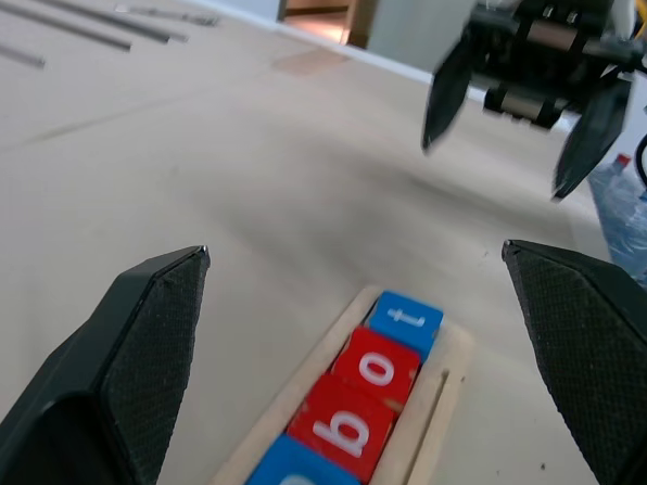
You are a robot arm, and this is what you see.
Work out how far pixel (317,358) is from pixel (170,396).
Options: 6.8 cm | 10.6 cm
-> 10.6 cm
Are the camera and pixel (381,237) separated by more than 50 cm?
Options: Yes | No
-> No
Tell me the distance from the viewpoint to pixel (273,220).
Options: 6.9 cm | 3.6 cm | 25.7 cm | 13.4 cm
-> 25.7 cm
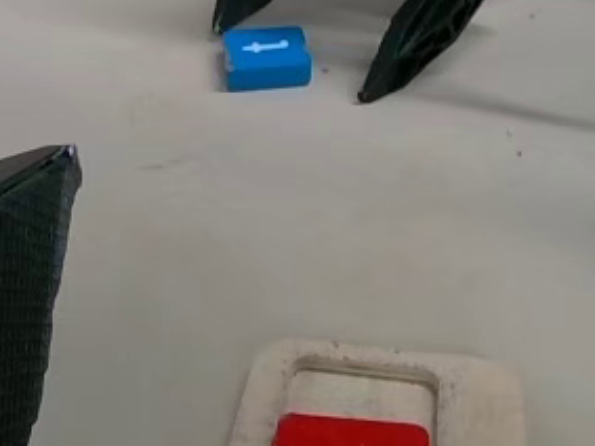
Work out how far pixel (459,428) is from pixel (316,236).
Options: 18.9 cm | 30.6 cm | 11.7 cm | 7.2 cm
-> 7.2 cm
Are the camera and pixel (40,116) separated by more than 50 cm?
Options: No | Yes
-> No
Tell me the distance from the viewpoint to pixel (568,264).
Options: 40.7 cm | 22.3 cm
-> 22.3 cm
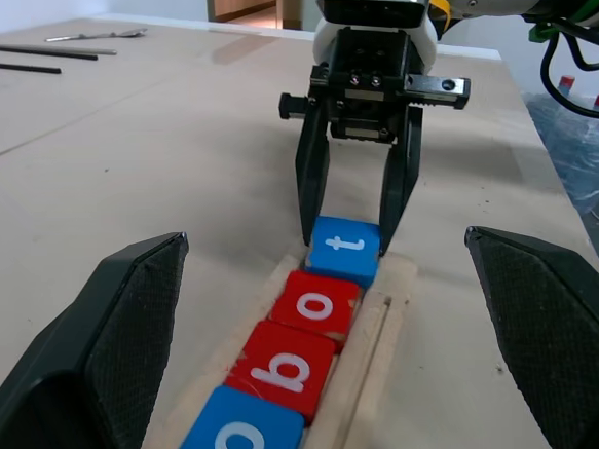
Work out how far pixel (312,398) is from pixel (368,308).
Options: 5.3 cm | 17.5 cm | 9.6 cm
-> 5.3 cm
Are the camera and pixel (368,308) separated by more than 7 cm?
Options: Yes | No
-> Yes
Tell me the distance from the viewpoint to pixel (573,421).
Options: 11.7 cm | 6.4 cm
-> 6.4 cm
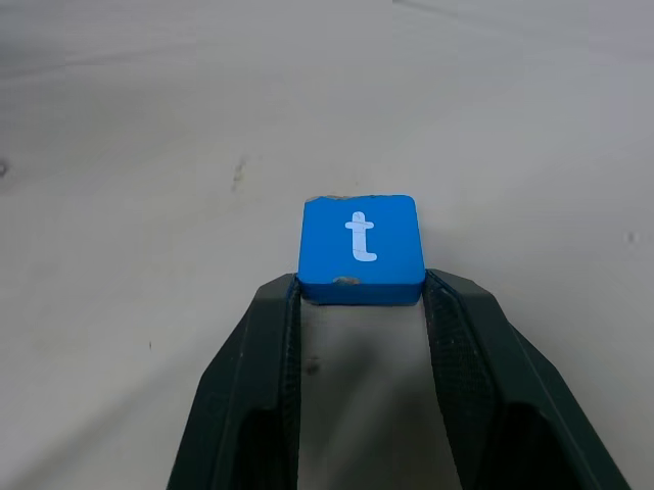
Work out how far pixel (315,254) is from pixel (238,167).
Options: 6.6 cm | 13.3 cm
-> 6.6 cm
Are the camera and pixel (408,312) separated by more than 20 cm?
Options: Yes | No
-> No
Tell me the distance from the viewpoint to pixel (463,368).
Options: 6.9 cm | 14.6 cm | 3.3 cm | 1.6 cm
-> 6.9 cm
